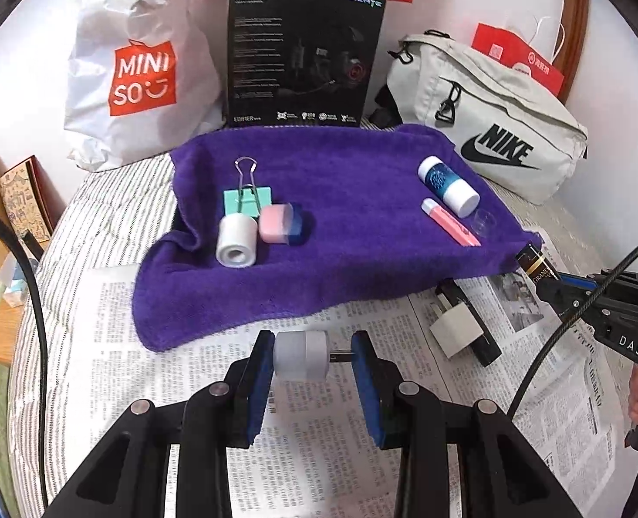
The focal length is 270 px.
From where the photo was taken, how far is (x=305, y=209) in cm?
24.3

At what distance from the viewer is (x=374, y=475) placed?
0.11m

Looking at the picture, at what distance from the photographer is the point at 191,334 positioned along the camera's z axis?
0.16 meters

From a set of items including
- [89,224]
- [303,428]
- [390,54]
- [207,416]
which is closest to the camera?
[207,416]

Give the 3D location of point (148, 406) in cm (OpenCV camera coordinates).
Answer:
(-5.3, 4.5, 6.1)

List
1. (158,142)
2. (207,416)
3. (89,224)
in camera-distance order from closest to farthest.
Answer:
(207,416) → (89,224) → (158,142)

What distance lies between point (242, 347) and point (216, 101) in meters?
0.34

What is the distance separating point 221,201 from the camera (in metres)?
0.24

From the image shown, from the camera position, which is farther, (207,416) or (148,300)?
(148,300)

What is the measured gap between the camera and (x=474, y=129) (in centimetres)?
30.9

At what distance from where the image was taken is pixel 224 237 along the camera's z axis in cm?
17.9

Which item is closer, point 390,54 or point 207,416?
point 207,416

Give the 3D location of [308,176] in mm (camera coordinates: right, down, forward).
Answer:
(-11, -89, 279)

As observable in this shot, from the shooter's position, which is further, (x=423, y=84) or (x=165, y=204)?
(x=423, y=84)

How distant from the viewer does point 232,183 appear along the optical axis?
0.26m

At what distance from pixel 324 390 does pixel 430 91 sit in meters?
0.39

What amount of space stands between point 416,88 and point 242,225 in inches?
13.66

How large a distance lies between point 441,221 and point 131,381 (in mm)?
298

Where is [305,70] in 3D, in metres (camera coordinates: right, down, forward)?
(-0.017, -0.265, 0.307)

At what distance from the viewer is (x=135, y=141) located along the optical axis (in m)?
0.26

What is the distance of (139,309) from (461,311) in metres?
0.22

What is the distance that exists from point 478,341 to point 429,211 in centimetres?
14.1

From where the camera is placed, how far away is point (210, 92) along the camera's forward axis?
290 millimetres
